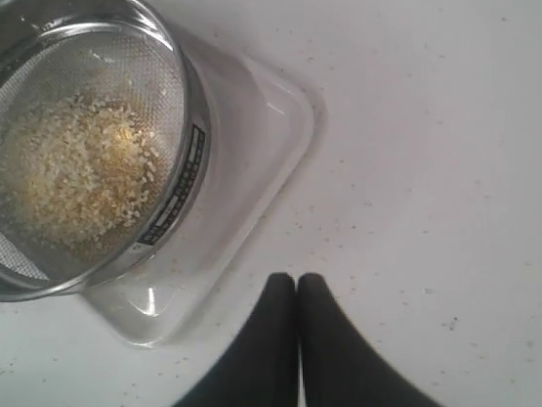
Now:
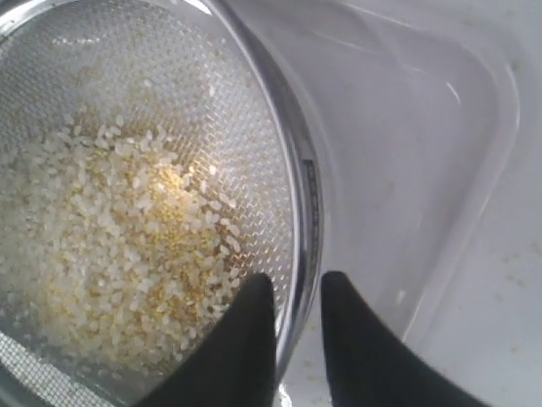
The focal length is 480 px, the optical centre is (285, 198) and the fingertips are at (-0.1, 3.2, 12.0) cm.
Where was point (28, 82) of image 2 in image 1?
[61, 68]
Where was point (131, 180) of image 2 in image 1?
[102, 129]
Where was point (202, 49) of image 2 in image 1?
[166, 71]
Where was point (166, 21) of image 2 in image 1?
[151, 52]
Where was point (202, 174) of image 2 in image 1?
[144, 136]
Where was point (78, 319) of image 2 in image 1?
[43, 201]
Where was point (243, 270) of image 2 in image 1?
[151, 192]
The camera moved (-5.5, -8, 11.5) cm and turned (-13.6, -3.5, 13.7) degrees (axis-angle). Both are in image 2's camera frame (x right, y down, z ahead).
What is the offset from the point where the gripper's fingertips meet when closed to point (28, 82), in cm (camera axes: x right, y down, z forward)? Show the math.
Match in image 1: (61, 68)
Lens distortion: small
Without the rotation = (61, 68) rotated by (13.6, 3.5, -13.7) degrees = (39, 1)
Shift in y = 1 − 82 = -81 px
Pixels from centre = 1 − 198 = -197 px
Depth = (focal length × move down − pixels from centre × move ahead) ÷ shift = (480 × (-8) − (-197) × 11.5) ÷ (-81) = (-3840 − (-2265.5)) ÷ (-81) = -1574.5 ÷ (-81) = 19.4 cm
Right of the camera = (x − centre x) × depth ÷ focal length = (28 − 285) × 19.4 ÷ 480 = -10.4 cm
Down from the camera = (y − centre y) × depth ÷ focal length = (82 − 198) × 19.4 ÷ 480 = -4.7 cm
From the fingertips = (right, down, depth) − fingertips = (-10.4, -4.7, 19.4) − (-0.1, 3.2, 12.0) = (-10.3, -7.9, 7.4) cm
Between the fingers? no
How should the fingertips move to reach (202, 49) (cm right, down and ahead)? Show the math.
Match in image 1: (166, 71)
Lens distortion: small
Without the rotation = (166, 71) rotated by (13.6, 3.5, -13.7) degrees = (145, -25)
Shift in y = -25 − 49 = -74 px
Pixels from centre = -25 − 198 = -223 px
Depth = (focal length × move down − pixels from centre × move ahead) ÷ shift = (480 × (-8) − (-223) × 11.5) ÷ (-74) = (-3840 − (-2564.5)) ÷ (-74) = -1275.5 ÷ (-74) = 17.2 cm
Right of the camera = (x − centre x) × depth ÷ focal length = (202 − 285) × 17.2 ÷ 480 = -3.0 cm
Down from the camera = (y − centre y) × depth ÷ focal length = (49 − 198) × 17.2 ÷ 480 = -5.3 cm
From the fingertips = (right, down, depth) − fingertips = (-3.0, -5.3, 17.2) − (-0.1, 3.2, 12.0) = (-2.9, -8.5, 5.2) cm
Between the fingers? no
